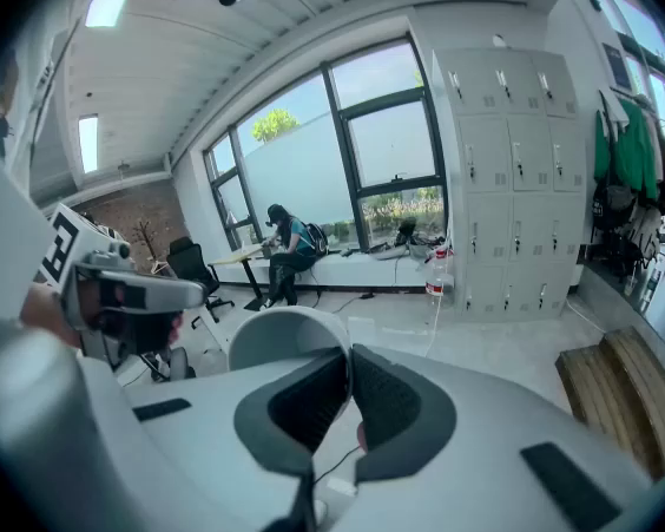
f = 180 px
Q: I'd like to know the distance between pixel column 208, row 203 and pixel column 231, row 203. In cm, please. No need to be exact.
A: 46 cm
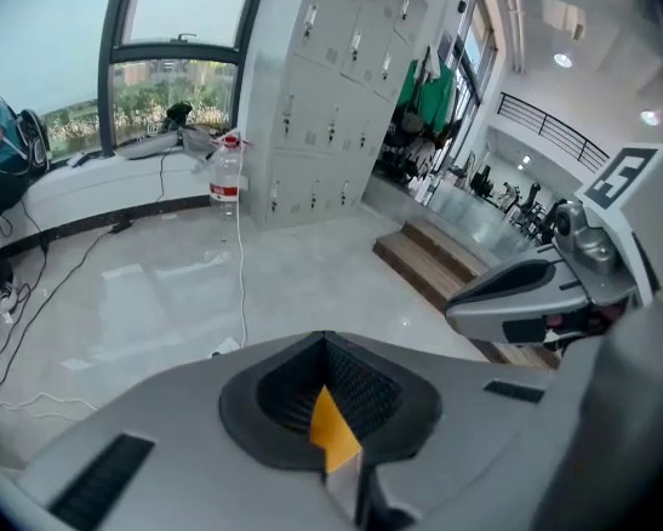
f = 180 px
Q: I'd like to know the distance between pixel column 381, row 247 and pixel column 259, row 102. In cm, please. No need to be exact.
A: 115 cm
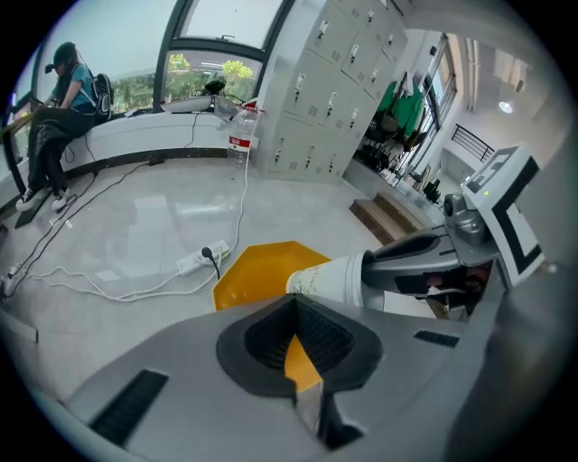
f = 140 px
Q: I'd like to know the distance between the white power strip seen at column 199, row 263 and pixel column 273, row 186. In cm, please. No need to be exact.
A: 74 cm
